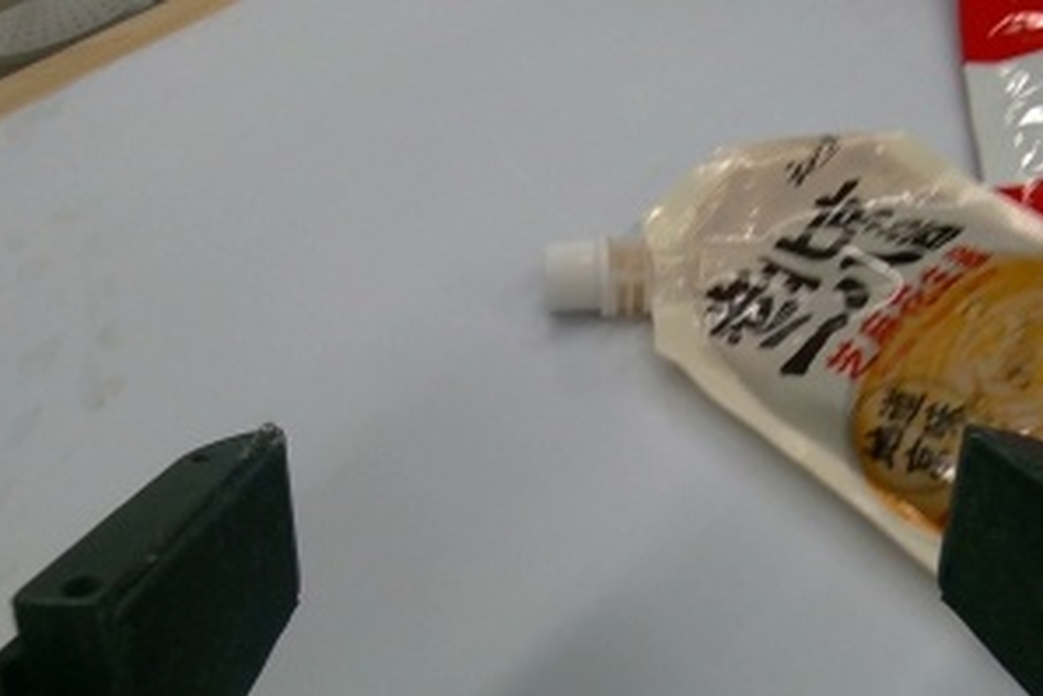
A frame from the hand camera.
Q: width of the white cap at (600, 271) (millimetres)? Digits only.
A: 25
